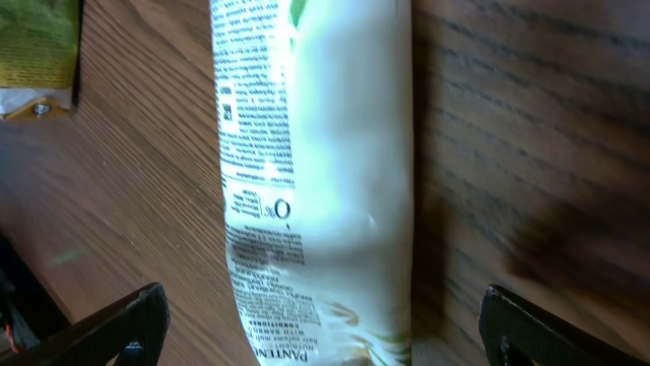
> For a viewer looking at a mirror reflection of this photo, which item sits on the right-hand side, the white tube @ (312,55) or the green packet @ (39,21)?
the green packet
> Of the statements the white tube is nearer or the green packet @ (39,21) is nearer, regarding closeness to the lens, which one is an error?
the green packet is nearer
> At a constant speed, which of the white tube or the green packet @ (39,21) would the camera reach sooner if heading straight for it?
the white tube
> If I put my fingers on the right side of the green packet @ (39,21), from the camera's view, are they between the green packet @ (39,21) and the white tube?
yes
